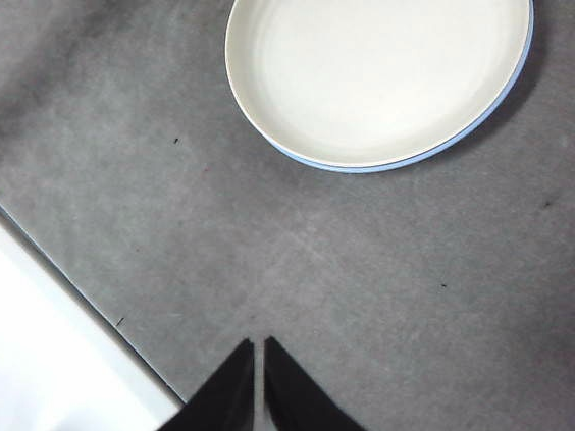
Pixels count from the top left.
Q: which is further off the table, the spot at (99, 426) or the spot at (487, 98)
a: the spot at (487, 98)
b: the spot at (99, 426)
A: a
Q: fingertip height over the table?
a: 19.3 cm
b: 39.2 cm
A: a
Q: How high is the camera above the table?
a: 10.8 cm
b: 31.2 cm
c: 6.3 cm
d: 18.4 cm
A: b
